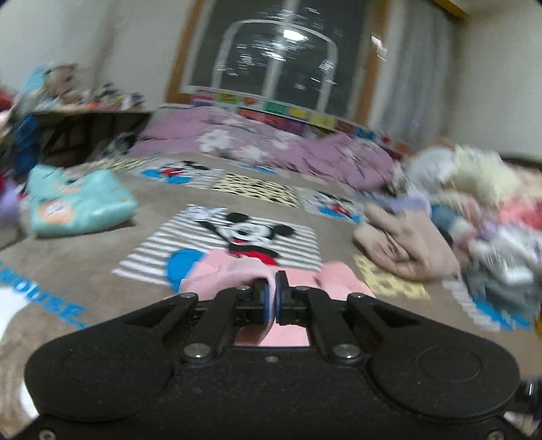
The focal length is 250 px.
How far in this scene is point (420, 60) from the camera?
144.4 cm

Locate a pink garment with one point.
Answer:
(234, 270)

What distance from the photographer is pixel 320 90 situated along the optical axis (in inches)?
64.40

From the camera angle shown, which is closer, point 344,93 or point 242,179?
point 242,179

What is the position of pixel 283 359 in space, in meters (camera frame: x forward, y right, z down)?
(0.059, 0.003, 0.037)

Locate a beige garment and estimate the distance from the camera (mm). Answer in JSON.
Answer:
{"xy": [402, 244], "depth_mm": 484}

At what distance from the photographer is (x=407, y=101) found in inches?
62.21

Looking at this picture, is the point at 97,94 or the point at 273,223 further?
the point at 97,94

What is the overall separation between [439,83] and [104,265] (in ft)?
7.476

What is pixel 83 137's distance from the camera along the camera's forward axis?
5.122ft

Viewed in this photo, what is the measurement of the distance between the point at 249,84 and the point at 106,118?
3.847 ft

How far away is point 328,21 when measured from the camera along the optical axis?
1.473m

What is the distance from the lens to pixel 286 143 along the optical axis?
59.70 inches

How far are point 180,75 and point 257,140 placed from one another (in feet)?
2.847

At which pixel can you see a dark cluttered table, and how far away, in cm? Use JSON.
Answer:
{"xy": [84, 132], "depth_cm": 156.8}

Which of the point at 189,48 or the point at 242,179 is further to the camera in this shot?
the point at 189,48

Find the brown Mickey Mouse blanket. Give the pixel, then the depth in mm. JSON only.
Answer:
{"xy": [84, 264], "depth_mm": 267}

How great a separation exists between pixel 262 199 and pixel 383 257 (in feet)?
1.302

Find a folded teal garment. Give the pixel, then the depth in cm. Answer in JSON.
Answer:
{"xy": [78, 206], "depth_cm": 32.9}

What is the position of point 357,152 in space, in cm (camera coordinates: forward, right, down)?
(154.1, 54.7, -43.4)

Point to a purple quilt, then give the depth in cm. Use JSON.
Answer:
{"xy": [271, 145], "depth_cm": 146.4}

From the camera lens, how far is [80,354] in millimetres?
47

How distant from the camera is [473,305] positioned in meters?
0.396
